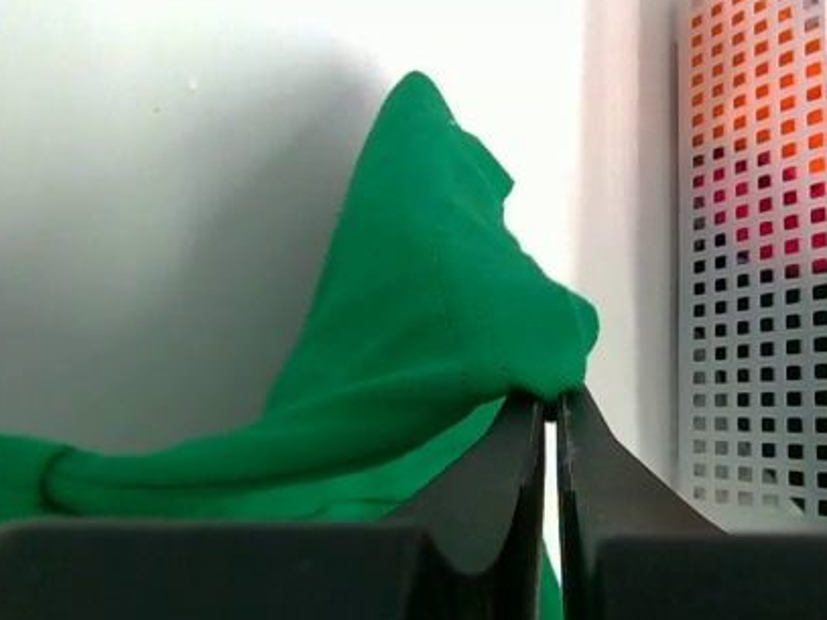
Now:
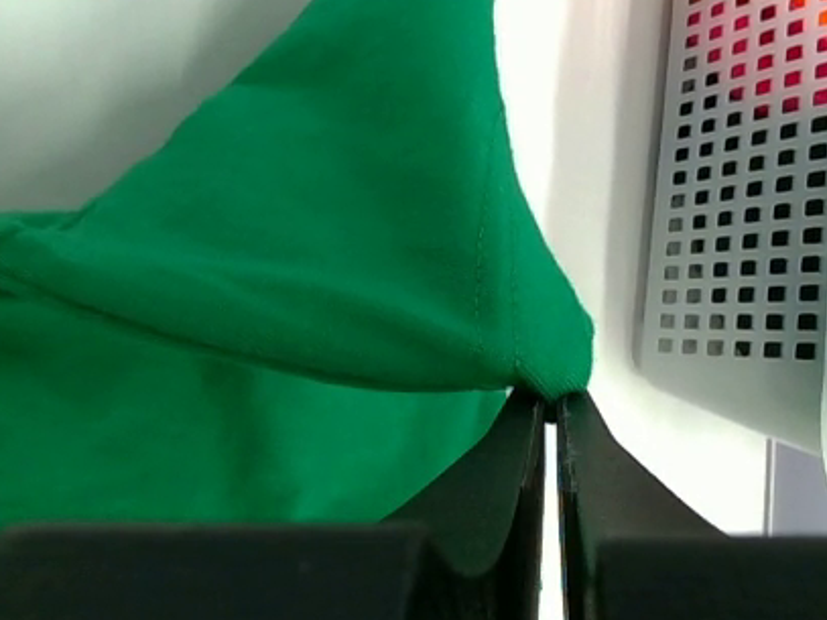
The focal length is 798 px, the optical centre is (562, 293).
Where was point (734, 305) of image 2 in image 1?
[758, 460]
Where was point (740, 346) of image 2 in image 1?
[767, 499]
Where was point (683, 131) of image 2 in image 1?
[699, 288]
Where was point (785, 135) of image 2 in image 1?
[790, 299]
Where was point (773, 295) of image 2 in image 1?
[792, 453]
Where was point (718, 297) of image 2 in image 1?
[743, 451]
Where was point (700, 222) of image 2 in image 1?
[720, 377]
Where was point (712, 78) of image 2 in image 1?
[720, 239]
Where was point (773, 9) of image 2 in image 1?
[768, 179]
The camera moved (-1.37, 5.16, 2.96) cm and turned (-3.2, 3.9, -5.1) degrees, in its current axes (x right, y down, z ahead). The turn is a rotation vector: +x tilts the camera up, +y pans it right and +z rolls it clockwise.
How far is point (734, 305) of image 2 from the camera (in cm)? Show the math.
Same point in image 1: (758, 460)
Lens distortion: small
With the camera's turn undone = (758, 460) rotated by (3.2, -3.9, 5.1) degrees = (686, 426)
Disparity in y = 426 - 305 = 121 px
Pixels from centre = 426 - 293 = 133 px
Depth = (focal length × move down - pixels from centre × move ahead) / disparity = (798 × 5.16 - 133 × 2.96) / 121 = (4117.68 - 393.68) / 121 = 3724 / 121 = 30.8 cm
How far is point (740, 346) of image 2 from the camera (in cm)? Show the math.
Same point in image 1: (767, 499)
Lens distortion: small
With the camera's turn undone = (767, 499) rotated by (3.2, -3.9, 5.1) degrees = (691, 464)
Disparity in y = 464 - 346 = 118 px
Pixels from centre = 464 - 293 = 171 px
Depth = (focal length × move down - pixels from centre × move ahead) / disparity = (798 × 5.16 - 171 × 2.96) / 118 = (4117.68 - 506.16) / 118 = 3611.52 / 118 = 30.6 cm
